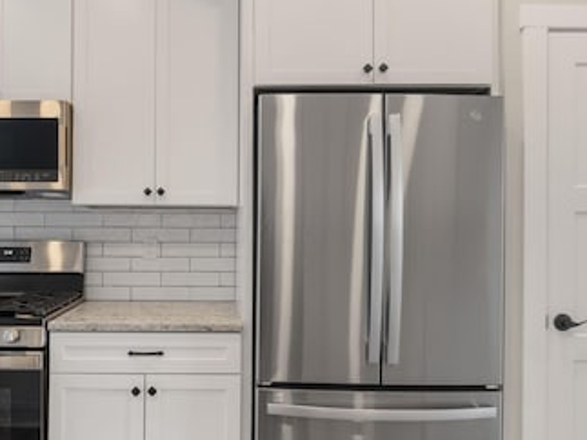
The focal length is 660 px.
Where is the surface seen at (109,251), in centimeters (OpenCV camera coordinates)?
(-92, 16, 323)

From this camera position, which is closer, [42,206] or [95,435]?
[95,435]

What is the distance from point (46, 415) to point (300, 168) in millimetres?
1385

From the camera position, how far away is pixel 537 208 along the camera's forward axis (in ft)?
8.86

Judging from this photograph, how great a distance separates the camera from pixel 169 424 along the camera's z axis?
101 inches

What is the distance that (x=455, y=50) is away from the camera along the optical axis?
104 inches

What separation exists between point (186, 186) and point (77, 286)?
78 centimetres

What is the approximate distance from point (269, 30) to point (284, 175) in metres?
0.59

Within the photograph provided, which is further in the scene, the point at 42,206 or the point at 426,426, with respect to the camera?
the point at 42,206

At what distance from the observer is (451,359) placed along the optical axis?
252 cm

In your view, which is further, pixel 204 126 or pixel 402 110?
pixel 204 126

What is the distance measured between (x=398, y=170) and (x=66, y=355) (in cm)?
146

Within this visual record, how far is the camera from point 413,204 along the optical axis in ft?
8.16

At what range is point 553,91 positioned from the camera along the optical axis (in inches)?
107

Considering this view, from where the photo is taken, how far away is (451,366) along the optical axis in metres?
2.52

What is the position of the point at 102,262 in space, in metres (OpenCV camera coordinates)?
(-0.96, 0.21, 3.23)

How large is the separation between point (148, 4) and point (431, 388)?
2.01 m

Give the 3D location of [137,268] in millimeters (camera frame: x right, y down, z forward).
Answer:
(-788, 242, 3247)

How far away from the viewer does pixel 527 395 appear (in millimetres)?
2678

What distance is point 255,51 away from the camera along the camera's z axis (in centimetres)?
257

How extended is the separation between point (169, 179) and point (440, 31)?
4.20 feet
